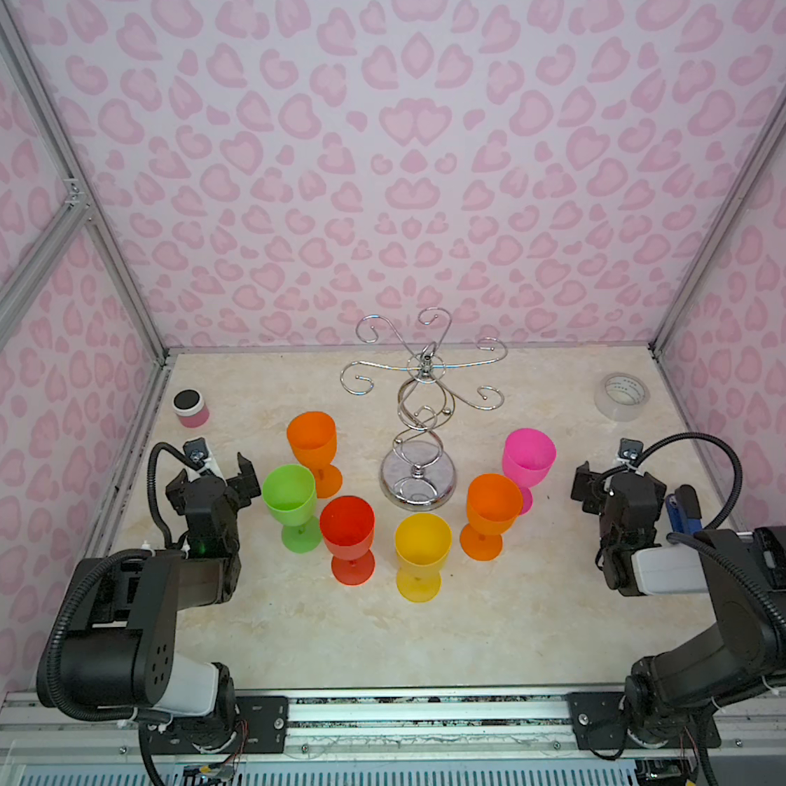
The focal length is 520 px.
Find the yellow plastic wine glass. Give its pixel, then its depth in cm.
(423, 541), 81.4 cm
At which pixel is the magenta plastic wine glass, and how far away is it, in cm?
(527, 454), 89.4 cm
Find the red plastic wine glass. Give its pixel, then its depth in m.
(347, 524), 0.800 m
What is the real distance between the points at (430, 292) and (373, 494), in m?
0.460
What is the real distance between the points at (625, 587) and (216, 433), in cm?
78.7
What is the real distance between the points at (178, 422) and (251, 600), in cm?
41.7
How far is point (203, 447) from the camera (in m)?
0.793
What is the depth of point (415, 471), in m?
0.989
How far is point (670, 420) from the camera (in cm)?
110.9
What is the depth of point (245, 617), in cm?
85.1
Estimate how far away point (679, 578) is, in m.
0.606
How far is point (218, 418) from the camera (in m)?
1.107
